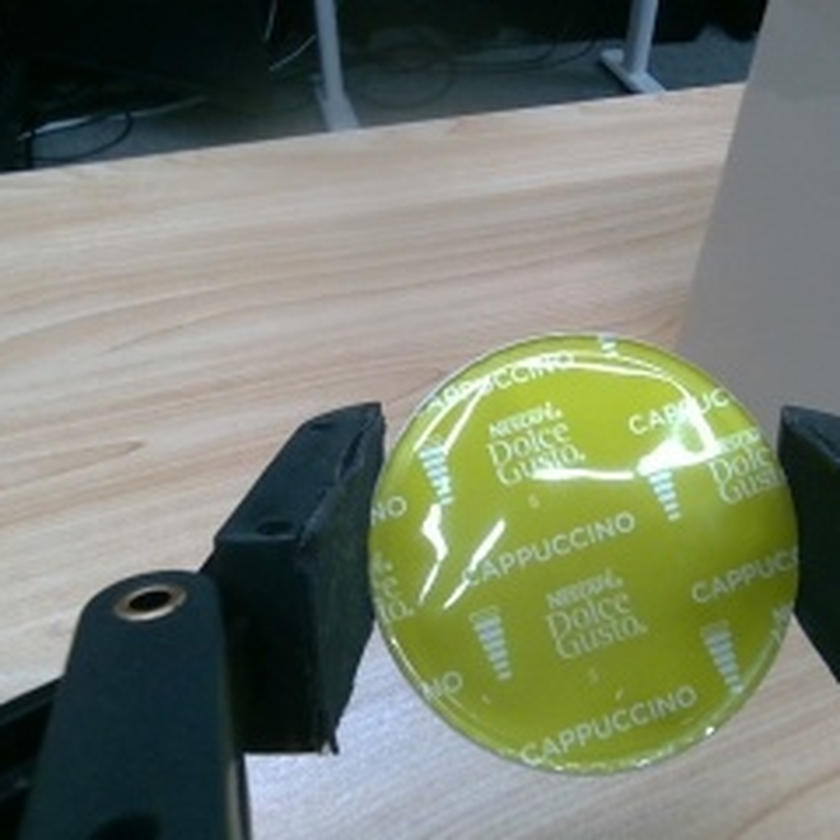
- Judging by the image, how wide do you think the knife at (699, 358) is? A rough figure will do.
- Not in frame.
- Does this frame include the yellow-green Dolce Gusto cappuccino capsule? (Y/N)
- Y.
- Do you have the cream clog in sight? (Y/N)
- N.
